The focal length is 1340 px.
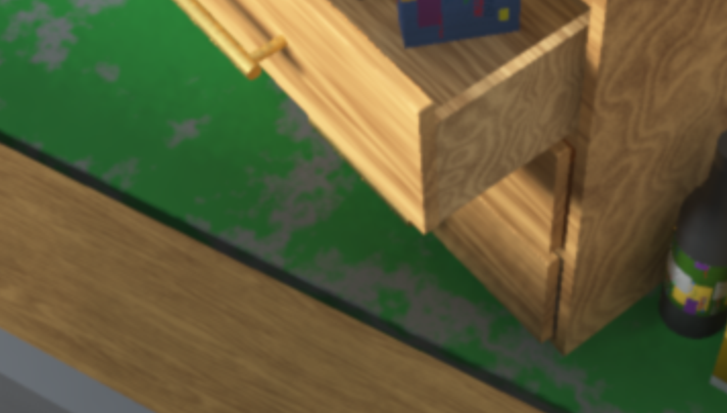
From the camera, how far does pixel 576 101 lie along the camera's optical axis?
2.806 ft

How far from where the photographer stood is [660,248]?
1.08 metres

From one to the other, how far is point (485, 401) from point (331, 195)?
84.5 cm

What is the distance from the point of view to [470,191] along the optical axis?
2.772 ft

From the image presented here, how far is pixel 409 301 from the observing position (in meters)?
1.15

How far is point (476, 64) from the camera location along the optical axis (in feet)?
3.00

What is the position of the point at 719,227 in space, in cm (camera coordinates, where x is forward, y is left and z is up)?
(98.1, -26.5, -1.6)

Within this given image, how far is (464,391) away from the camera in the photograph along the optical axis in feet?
6.53

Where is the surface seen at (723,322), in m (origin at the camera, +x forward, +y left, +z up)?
(1.099, -0.300, -0.096)

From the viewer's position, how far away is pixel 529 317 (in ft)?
3.57

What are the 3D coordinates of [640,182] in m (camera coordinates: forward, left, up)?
(0.963, -0.201, 0.017)

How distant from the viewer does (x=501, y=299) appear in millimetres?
1120

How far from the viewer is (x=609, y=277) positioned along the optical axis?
3.447 feet
